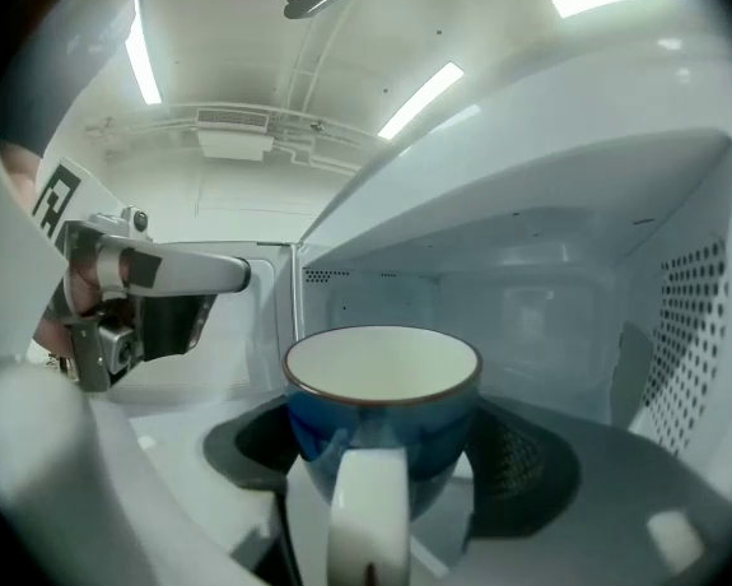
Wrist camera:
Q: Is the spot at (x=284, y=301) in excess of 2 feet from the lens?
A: Nope.
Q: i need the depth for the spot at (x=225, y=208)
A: 8.2 feet.
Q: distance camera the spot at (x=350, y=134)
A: 8.3 feet.
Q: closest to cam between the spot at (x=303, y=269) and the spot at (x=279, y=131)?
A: The spot at (x=303, y=269).
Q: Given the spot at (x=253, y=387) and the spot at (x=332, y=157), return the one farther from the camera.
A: The spot at (x=332, y=157).
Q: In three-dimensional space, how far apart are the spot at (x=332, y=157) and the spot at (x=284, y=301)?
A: 11.5 feet.
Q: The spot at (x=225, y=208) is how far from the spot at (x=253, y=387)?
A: 10.9 feet.
